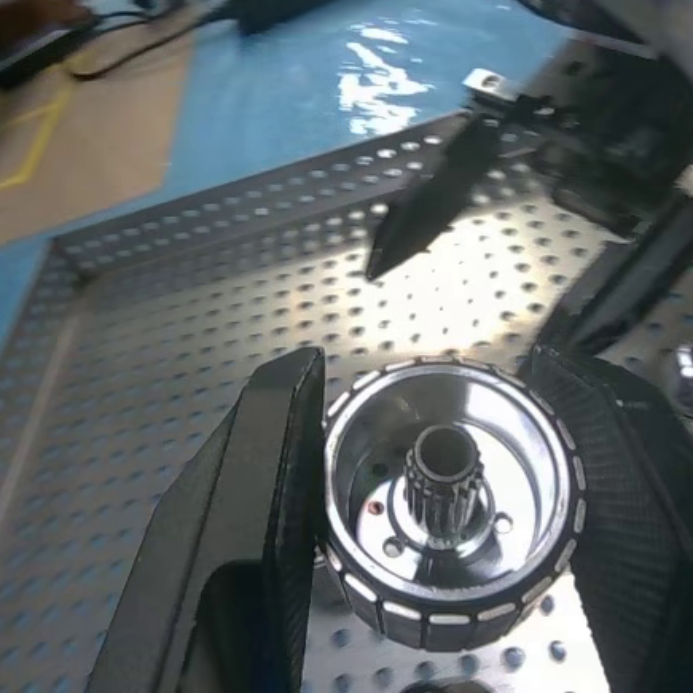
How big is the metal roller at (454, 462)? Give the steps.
Real size ≈ 4.0 cm
Edge pixels: (452, 651), (456, 359)
Size in pixels = √((456 − 452)² + (651 − 359)²) = 292 px
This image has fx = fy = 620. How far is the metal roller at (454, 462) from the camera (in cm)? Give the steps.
Distance from the camera = focal length × real size / size in pixels = 620 × 4.0 / 292 = 8.5 cm
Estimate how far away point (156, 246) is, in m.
0.423
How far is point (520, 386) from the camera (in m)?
0.091
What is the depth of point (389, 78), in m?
0.483
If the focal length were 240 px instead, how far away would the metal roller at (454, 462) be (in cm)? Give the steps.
Distance from the camera = focal length × real size / size in pixels = 240 × 4.0 / 292 = 3.3 cm
